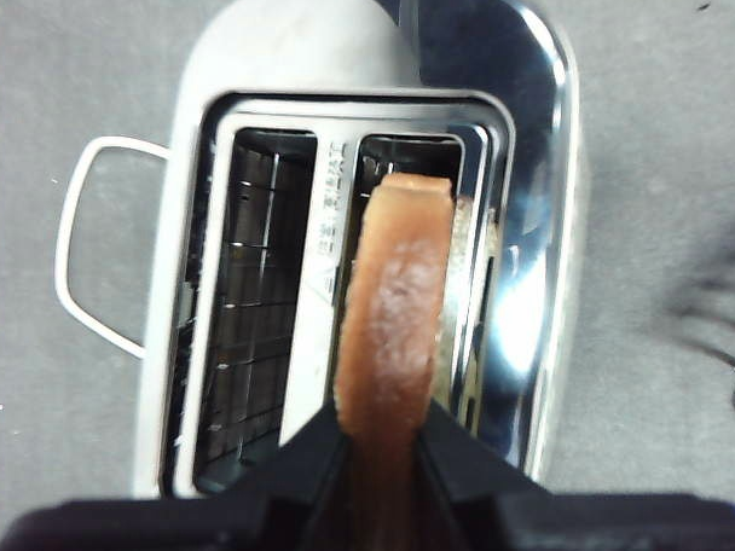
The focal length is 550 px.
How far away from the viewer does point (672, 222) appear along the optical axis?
1.027 ft

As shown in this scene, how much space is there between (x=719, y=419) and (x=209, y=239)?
0.288m

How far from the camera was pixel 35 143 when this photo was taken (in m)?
0.528

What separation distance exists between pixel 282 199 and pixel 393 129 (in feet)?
0.265

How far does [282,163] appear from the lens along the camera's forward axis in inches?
9.46

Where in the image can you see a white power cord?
(64, 247)

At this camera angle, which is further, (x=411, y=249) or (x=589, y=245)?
(x=589, y=245)

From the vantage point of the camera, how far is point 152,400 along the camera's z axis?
0.219 m

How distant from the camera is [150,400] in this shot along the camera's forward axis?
0.220 metres

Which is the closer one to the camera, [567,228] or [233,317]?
[567,228]

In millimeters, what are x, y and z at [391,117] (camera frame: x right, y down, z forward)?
(8, -53, 184)

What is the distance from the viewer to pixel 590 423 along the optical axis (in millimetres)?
329

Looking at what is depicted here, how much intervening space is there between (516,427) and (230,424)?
0.411ft

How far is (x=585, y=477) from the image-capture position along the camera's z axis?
1.082 feet

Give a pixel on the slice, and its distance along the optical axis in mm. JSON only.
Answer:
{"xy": [391, 290], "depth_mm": 92}

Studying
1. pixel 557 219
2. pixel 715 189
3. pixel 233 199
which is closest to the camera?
pixel 557 219

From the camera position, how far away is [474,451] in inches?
3.54

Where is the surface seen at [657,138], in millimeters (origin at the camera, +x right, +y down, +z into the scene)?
(168, -80, 317)

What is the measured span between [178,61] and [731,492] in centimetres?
49.2
